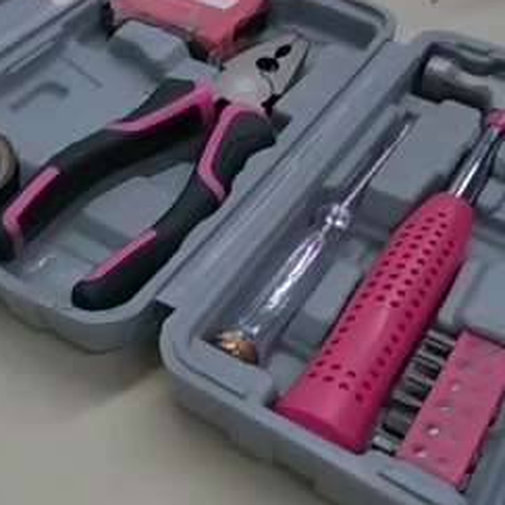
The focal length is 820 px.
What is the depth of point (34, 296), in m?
0.224
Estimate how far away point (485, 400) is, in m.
0.200
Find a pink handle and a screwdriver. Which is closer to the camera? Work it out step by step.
Pink handle: pixel (335, 400), depth ≈ 19.7 cm
Screwdriver: pixel (267, 316), depth ≈ 22.4 cm
Compare the depths: 19.7 < 22.4
Closer: pink handle
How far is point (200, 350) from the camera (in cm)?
21.0
